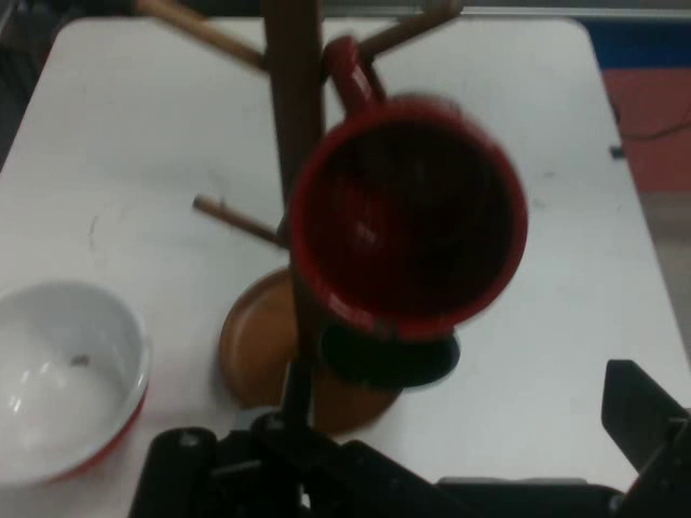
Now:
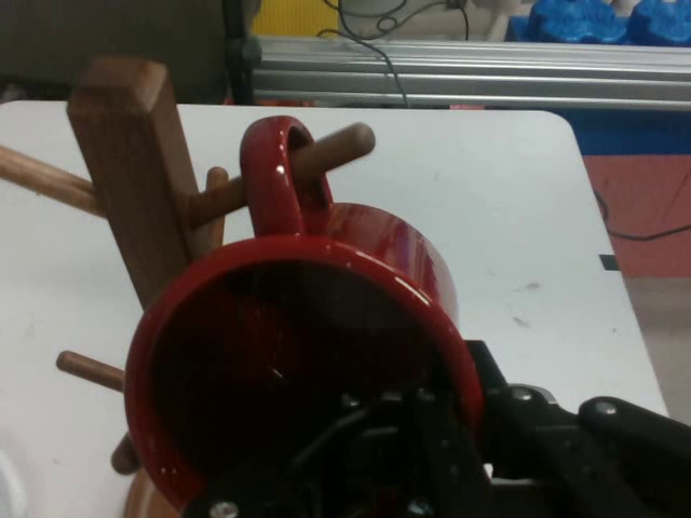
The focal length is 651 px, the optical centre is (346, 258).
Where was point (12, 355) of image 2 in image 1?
[109, 233]
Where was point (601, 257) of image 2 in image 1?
[611, 149]
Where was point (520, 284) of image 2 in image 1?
[538, 173]
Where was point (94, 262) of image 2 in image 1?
[168, 159]
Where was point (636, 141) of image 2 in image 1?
[651, 53]
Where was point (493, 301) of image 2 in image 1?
hidden
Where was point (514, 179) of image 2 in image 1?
[535, 83]
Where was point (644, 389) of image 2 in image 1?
[641, 256]
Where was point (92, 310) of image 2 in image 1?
[171, 197]
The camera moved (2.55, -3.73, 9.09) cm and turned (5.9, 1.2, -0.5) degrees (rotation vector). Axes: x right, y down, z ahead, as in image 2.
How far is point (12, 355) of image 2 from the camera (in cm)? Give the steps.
Match in image 1: (109, 233)
Lens distortion: small
Corrected for the turn = (109, 233) rotated by (-5.9, -1.2, 0.5) degrees = (93, 298)
Disparity in x = 93 - 12 = 81 px
Pixels from centre = 93 - 346 = -253 px
Depth = (focal length × move right - pixels from centre × move ahead) / disparity = (651 × 2.55 - (-253) × 9.09) / 81 = (1660.05 - (-2299.77)) / 81 = 3959.82 / 81 = 48.9 cm
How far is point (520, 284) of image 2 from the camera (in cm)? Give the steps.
Match in image 1: (538, 173)
Lens distortion: small
Corrected for the turn = (538, 173) rotated by (-5.9, -1.2, 0.5) degrees = (522, 242)
Disparity in y = 242 - 284 = -42 px
Pixels from centre = 242 - 258 = -16 px
Depth = (focal length × move down - pixels from centre × move ahead) / disparity = (651 × (-3.73) - (-16) × 9.09) / (-42) = (-2428.23 - (-145.44)) / (-42) = -2282.79 / (-42) = 54.4 cm
